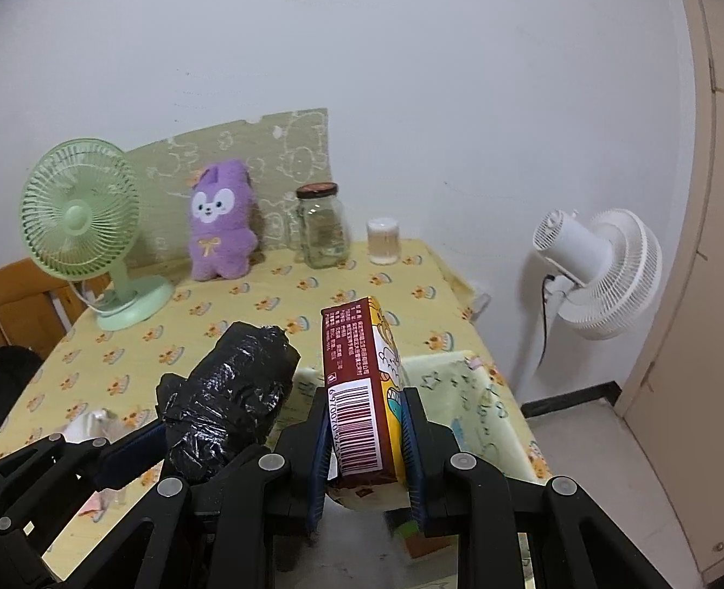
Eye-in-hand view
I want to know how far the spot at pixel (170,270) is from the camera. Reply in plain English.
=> The depth is 63.5 centimeters.
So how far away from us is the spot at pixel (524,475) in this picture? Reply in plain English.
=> 13.6 centimeters from the camera.
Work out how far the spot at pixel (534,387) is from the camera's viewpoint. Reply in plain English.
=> Close to 98.0 centimeters.
